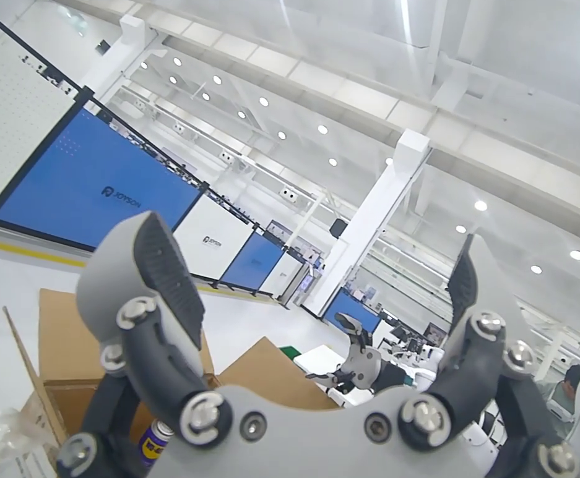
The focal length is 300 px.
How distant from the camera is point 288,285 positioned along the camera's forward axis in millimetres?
7097

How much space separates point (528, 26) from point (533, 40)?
34.7cm

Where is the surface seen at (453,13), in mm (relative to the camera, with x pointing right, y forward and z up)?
(3916, 6285, 5477)

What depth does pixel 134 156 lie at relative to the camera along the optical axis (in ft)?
8.347

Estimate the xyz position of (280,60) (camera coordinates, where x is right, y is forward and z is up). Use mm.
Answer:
(-359, 9627, 6053)

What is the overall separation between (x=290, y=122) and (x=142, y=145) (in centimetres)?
1001.1

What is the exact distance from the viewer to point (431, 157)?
27.784ft

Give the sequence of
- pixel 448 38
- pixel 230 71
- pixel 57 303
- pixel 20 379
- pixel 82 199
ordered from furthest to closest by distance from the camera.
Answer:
pixel 230 71 > pixel 448 38 > pixel 82 199 > pixel 20 379 > pixel 57 303

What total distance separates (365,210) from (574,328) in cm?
816.1

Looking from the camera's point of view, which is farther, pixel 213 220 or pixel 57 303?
pixel 213 220

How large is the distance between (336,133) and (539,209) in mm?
6790

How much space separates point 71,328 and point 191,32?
43.956 ft

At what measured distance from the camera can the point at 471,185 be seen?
8.364 metres

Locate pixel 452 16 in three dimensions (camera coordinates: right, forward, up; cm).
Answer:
(392.4, 636.1, 545.2)

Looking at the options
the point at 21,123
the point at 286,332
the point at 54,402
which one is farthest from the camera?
the point at 286,332

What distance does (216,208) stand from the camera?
370.0 cm

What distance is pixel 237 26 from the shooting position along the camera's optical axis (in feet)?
33.308

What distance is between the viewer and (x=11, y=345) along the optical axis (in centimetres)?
139.1

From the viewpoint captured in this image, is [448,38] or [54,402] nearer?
[54,402]

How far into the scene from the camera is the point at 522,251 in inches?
370.91

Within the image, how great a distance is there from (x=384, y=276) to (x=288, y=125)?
7188mm

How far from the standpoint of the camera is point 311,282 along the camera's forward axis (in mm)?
8382

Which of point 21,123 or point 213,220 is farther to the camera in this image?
point 213,220
